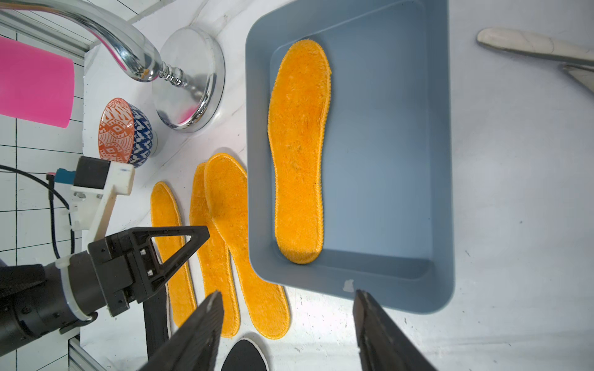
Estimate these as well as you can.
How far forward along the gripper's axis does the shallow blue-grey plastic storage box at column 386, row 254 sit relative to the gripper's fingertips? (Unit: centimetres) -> 9.3 centimetres
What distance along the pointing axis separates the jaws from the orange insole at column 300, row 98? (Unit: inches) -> 7.4 inches
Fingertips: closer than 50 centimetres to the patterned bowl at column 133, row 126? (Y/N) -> Y
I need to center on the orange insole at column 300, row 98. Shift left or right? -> right
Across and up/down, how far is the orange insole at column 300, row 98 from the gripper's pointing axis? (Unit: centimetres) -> right 1.0 centimetres / up 6.5 centimetres
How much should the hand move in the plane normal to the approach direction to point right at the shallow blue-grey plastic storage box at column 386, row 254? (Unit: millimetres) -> right 95 millimetres / down 60 millimetres
